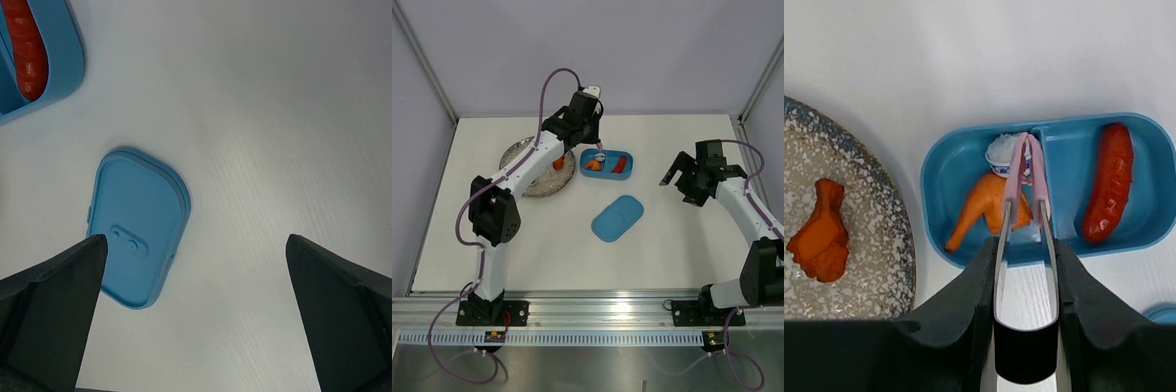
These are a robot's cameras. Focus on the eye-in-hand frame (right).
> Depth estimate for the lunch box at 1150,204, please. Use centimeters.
Around 33.4 cm.
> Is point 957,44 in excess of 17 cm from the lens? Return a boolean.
True
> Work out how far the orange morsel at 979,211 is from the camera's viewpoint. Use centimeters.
Around 31.1 cm.
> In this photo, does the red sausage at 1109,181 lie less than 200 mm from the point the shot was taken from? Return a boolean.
False
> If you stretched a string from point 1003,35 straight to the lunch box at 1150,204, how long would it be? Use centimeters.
Around 18.6 cm.
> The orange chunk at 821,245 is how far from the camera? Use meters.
Around 0.304 m.
